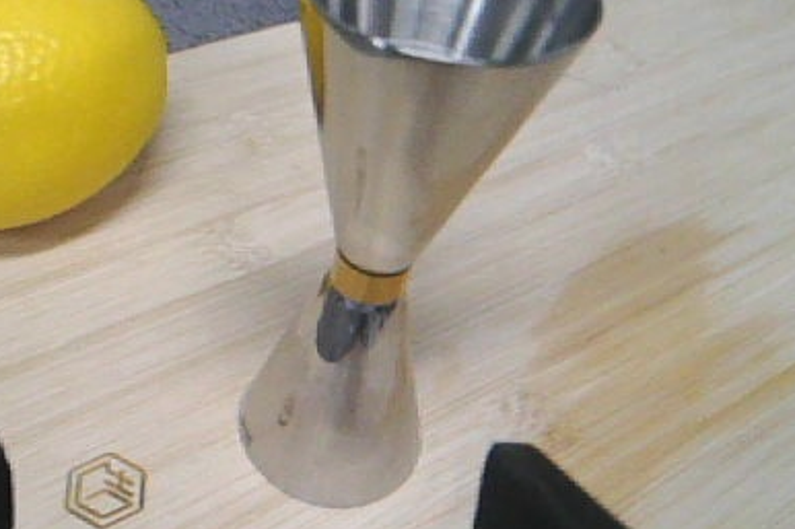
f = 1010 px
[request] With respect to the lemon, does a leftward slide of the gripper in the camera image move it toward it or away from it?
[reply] toward it
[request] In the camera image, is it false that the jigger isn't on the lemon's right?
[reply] yes
